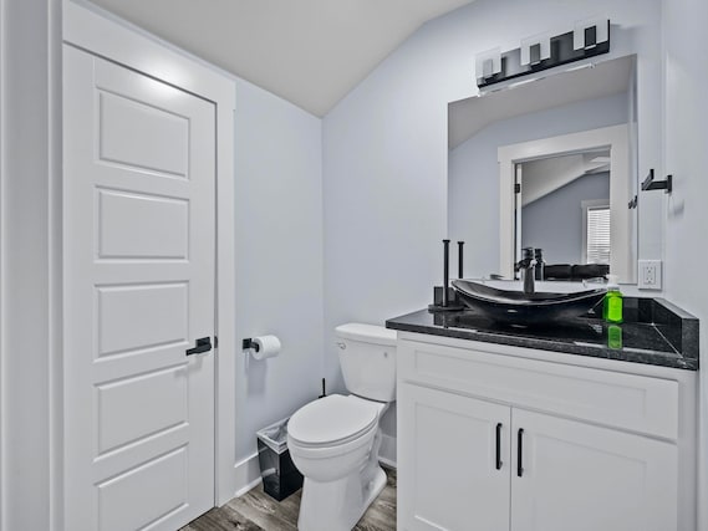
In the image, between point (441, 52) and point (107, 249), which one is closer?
point (107, 249)

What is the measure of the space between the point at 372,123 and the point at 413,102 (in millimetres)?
266

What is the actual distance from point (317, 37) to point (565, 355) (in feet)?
5.90

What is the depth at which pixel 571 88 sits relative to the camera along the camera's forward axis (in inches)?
65.2

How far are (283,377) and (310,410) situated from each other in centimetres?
43

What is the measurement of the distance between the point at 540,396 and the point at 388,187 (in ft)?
4.40

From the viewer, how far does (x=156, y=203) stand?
153 centimetres

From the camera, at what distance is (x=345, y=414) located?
1.75 meters

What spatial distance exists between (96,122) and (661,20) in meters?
2.15

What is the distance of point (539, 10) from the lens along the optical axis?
171 centimetres

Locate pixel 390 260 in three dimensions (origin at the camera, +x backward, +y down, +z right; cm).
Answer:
(-216, -3, 20)

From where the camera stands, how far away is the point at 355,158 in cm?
227

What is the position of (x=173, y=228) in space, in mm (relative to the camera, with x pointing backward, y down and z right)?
(-1591, -158, -767)

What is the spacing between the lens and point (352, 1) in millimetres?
1801

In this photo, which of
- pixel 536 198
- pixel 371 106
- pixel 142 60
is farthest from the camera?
pixel 371 106

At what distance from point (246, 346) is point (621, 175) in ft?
6.18

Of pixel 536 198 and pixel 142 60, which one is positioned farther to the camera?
pixel 536 198

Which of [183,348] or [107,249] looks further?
[183,348]

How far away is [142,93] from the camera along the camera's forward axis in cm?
149

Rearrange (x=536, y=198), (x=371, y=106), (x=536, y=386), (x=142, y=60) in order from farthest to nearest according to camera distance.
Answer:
(x=371, y=106) > (x=536, y=198) > (x=142, y=60) > (x=536, y=386)

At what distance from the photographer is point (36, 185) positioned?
472 millimetres

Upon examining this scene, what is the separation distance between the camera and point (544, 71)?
171 cm

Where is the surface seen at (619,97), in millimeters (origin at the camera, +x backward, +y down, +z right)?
(-1579, -694, 1095)
